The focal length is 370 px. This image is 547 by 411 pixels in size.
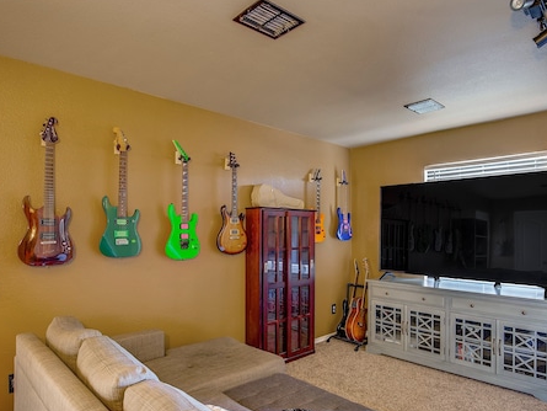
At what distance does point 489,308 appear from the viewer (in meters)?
3.14

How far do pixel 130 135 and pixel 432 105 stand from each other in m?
2.52

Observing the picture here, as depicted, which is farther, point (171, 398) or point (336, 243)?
point (336, 243)

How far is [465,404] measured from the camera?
276 centimetres

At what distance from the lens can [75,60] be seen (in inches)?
97.4

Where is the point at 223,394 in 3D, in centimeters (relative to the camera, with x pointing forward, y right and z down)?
(214, -30, 113)

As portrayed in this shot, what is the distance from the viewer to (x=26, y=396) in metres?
1.81

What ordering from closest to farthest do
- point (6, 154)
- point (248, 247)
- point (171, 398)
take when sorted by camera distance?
point (171, 398), point (6, 154), point (248, 247)

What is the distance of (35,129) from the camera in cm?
252

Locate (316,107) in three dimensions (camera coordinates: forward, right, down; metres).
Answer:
(3.32, 0.39, -0.86)

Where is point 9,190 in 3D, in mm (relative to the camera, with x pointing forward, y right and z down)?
(2392, -1690, -93)

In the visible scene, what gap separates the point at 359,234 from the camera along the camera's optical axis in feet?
15.8

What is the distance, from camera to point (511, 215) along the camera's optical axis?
3.22m

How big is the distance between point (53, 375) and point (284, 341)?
8.19 ft

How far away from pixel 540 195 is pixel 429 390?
1.89 metres

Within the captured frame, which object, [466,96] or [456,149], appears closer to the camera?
[466,96]

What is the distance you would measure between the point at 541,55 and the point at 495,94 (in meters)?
0.67

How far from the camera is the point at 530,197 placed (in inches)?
123

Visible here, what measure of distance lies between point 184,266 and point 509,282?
2.87 m

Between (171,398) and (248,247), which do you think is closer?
(171,398)

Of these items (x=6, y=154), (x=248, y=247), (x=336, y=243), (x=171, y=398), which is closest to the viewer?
(x=171, y=398)

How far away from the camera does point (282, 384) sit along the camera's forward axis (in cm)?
227

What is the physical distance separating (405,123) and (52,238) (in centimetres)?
327
